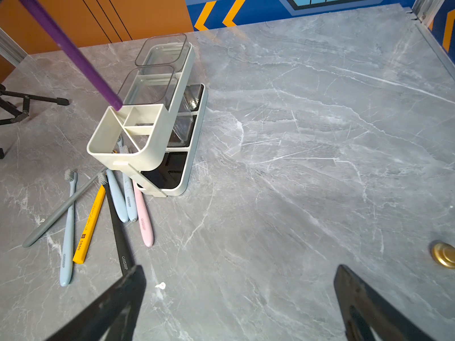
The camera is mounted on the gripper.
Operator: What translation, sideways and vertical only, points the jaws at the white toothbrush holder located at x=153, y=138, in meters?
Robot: 0.103 meters left, 0.015 meters up
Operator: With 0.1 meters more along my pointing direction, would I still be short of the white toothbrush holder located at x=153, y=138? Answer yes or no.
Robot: yes
